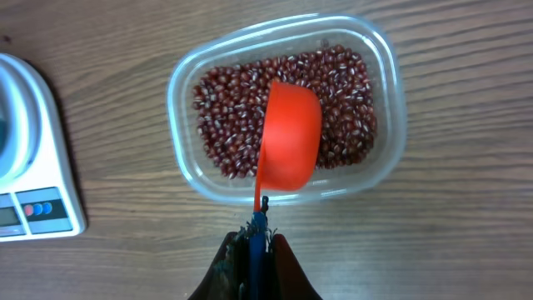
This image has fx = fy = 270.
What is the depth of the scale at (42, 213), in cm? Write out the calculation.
Physical size ~ 18.6 cm
Opposite edges: (42, 79), (42, 237)
Size in the image = 237 - 79 = 158 px
Distance = focal length * physical size / size in the image = 270 * 18.6 / 158 = 31.8 cm
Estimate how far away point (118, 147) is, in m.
0.299
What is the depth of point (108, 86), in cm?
29.3
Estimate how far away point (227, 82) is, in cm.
21.1
